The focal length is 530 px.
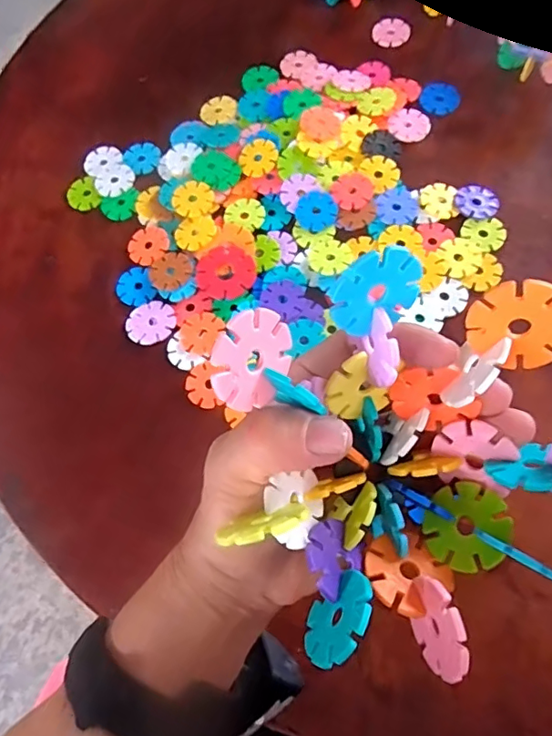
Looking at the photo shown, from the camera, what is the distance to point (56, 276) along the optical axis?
0.409m

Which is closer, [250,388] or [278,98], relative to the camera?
[250,388]

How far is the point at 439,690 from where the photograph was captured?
11.13 inches

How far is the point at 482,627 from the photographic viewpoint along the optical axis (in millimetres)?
293

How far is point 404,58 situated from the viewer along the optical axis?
1.502ft

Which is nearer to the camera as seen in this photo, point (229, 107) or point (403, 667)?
point (403, 667)

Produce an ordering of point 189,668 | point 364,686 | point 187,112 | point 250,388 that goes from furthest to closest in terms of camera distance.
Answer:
point 187,112 → point 364,686 → point 189,668 → point 250,388

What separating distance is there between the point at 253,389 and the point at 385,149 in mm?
320

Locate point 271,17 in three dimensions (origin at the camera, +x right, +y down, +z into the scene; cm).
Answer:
(-0.4, -32.7, 49.6)

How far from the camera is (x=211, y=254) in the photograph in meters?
0.393

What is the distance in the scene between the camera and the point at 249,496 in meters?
0.185

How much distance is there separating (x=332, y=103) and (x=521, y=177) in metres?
0.159

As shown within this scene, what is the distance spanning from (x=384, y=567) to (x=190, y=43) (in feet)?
1.614

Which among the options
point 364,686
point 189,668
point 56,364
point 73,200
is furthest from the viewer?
point 73,200

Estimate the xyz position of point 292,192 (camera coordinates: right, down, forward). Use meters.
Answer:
(0.013, -0.134, 0.408)

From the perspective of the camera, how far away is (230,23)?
0.497m

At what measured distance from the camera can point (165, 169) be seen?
429mm

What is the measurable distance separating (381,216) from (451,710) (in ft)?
1.037

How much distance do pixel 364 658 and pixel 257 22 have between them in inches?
20.75

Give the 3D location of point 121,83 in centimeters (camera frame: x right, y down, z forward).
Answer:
(-13.9, -25.6, 47.8)

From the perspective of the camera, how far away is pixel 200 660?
0.702 feet

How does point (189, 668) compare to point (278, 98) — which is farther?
point (278, 98)

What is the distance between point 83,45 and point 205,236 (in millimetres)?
250
